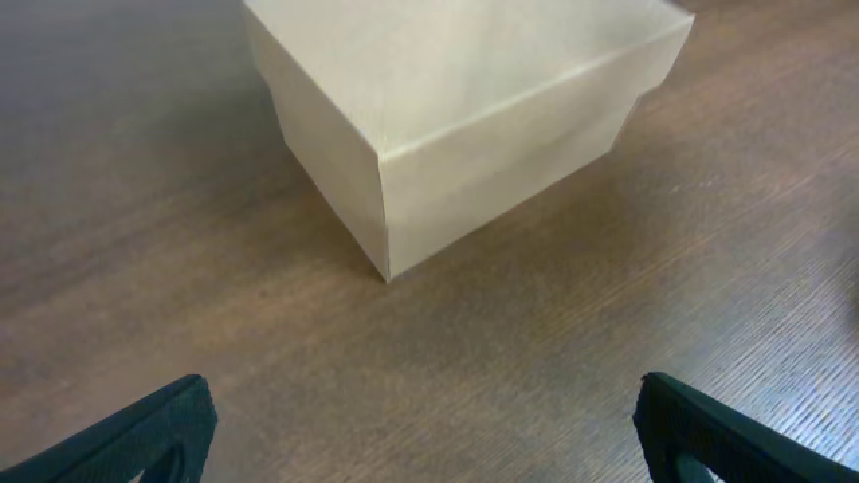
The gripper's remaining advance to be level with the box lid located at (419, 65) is 137 millimetres.
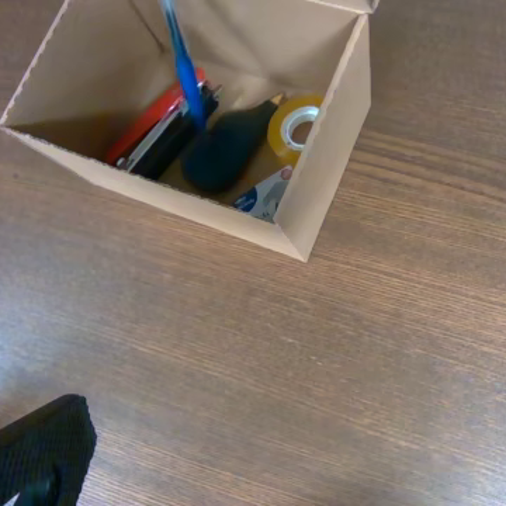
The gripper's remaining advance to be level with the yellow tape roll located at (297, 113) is 281 millimetres.
